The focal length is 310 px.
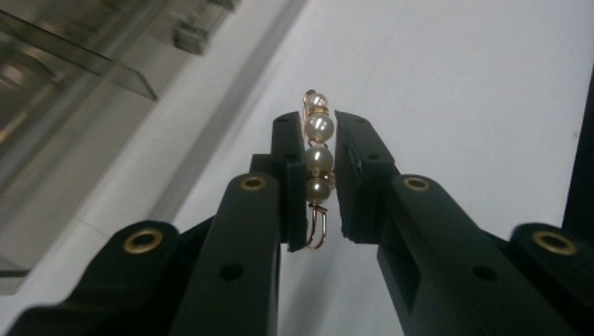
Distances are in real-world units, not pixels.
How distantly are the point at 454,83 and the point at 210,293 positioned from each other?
0.551 ft

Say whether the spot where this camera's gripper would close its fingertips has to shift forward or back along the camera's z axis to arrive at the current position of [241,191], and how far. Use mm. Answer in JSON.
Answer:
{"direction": "back", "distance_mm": 31}

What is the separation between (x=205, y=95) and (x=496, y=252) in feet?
0.48

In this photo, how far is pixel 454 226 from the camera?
0.212 feet

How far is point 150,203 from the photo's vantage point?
0.454ft

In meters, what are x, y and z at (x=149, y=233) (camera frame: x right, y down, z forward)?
(-0.032, 0.014, 0.066)

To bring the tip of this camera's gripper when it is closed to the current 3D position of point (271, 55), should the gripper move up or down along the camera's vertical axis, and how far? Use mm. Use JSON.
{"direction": "up", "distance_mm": 59}

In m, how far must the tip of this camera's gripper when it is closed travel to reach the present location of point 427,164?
0.07

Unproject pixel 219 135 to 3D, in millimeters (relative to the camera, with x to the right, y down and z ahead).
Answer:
(-39, -17, 153)

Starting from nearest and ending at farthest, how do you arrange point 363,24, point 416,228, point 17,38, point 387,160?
1. point 416,228
2. point 387,160
3. point 17,38
4. point 363,24

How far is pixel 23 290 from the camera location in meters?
0.12

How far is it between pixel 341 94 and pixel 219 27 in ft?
0.28

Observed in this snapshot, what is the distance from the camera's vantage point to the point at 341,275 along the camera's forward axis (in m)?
0.13

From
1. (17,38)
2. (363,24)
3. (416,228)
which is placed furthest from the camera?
(363,24)

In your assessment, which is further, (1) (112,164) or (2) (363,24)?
(2) (363,24)

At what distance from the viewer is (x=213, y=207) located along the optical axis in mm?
138

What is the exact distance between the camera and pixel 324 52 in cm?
17.2

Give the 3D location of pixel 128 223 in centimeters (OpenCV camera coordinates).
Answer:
(-7.5, 2.5, 13.5)

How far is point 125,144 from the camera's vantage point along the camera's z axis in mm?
149

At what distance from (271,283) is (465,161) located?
5.19 inches

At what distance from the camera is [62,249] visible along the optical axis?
5.11 inches

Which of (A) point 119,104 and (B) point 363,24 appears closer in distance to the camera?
(A) point 119,104

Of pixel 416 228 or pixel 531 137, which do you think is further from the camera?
pixel 531 137

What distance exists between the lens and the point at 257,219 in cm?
6.8

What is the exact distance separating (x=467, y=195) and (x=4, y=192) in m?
0.21

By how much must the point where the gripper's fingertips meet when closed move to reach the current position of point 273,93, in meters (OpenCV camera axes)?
(-0.017, -0.035, 0.055)

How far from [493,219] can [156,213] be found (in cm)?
15.4
